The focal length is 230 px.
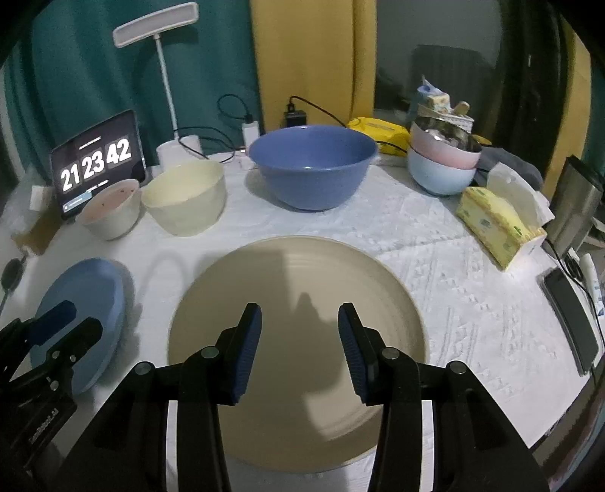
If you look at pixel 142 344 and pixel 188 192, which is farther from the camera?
pixel 188 192

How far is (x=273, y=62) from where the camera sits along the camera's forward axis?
1.060 ft

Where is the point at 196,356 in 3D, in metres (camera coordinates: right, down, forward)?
(-0.037, 0.039, 0.071)

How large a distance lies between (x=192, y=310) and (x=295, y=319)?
3.54 inches

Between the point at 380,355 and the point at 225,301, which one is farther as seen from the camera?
the point at 225,301

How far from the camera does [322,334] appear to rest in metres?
0.186

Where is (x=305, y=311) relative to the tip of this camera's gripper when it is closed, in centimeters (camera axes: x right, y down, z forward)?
(0.4, 2.0, 7.3)

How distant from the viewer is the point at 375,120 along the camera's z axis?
399 mm

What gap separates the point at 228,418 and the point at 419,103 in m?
0.581

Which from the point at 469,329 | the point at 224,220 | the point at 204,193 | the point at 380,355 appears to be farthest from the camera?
the point at 224,220

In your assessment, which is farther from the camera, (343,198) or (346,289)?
(343,198)

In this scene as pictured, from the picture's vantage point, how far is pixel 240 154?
1.339ft

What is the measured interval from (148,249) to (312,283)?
0.746 feet

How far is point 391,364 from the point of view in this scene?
6.8cm

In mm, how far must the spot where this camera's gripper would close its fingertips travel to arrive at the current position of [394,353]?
65

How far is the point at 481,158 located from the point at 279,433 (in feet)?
1.627

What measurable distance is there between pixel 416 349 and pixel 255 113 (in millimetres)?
495

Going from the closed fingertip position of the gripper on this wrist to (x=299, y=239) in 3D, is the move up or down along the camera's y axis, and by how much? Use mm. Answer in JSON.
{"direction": "up", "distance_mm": 44}

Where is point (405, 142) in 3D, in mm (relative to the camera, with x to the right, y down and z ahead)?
(192, -190, 363)

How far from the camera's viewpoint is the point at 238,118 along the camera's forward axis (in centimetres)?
41.3

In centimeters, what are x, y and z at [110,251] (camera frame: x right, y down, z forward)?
(-28.8, 0.5, 27.0)

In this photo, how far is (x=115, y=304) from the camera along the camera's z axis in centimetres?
18.2

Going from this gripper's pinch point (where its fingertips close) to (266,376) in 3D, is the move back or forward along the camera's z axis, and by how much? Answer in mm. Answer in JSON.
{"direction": "forward", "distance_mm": 31}

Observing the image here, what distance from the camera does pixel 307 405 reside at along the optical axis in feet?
0.467

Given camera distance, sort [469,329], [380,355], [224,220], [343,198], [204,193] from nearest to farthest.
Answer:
1. [380,355]
2. [469,329]
3. [204,193]
4. [343,198]
5. [224,220]

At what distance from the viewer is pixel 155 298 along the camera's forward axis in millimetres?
216

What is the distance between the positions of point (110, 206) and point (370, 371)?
17.63 inches
